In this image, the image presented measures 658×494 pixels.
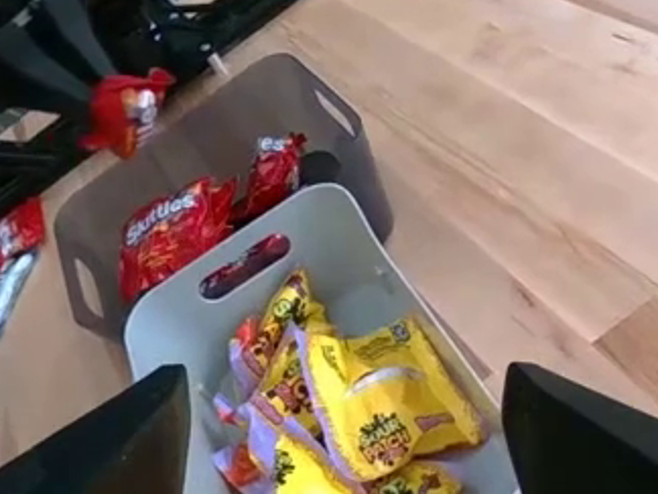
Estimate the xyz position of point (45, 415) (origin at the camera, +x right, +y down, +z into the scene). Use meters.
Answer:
(-0.198, 0.118, 0.444)

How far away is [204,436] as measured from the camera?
1.117 feet

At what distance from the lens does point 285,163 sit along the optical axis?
438mm

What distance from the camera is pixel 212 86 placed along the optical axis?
628mm

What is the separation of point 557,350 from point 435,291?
7.7 centimetres

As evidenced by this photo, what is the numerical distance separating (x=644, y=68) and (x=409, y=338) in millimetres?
230

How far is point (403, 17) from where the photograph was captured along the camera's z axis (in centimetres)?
56.5

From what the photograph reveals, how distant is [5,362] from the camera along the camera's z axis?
1.631 feet

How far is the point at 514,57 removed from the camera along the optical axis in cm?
47.4

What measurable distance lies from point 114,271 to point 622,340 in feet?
1.042

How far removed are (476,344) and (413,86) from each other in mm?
231

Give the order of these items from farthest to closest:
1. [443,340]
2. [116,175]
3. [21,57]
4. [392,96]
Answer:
1. [392,96]
2. [116,175]
3. [21,57]
4. [443,340]

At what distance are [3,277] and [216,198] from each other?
24.8 centimetres

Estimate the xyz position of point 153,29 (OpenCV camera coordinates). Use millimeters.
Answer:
(-174, -214, 648)

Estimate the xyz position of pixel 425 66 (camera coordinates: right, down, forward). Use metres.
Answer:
(0.073, -0.137, 0.511)

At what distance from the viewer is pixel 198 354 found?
0.372 metres

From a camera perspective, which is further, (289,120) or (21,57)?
(289,120)

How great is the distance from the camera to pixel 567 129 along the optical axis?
1.356ft

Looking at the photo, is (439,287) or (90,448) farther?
(439,287)

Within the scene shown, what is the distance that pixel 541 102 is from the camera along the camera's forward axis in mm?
437

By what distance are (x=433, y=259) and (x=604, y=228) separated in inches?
3.66

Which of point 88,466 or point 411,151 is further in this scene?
point 411,151

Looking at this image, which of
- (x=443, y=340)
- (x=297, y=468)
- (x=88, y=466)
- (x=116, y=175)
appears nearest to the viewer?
(x=88, y=466)
